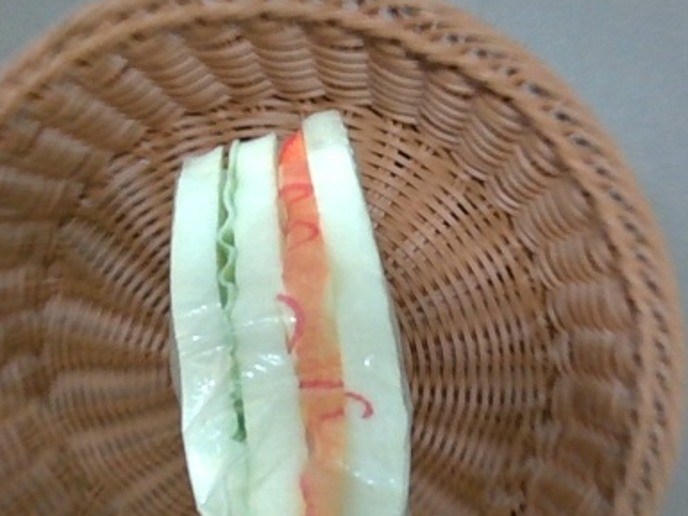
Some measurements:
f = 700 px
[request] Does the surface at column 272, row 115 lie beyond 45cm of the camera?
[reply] No.
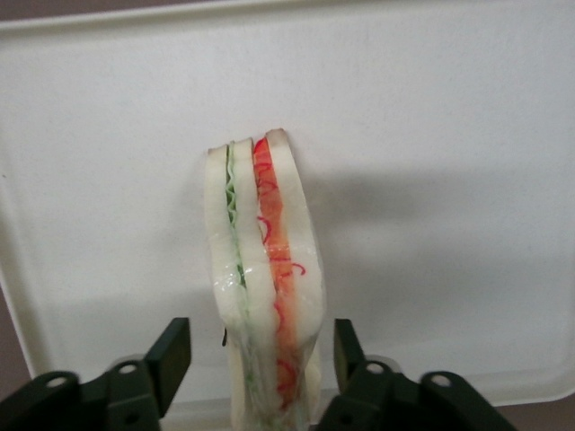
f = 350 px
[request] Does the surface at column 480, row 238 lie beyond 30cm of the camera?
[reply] No.
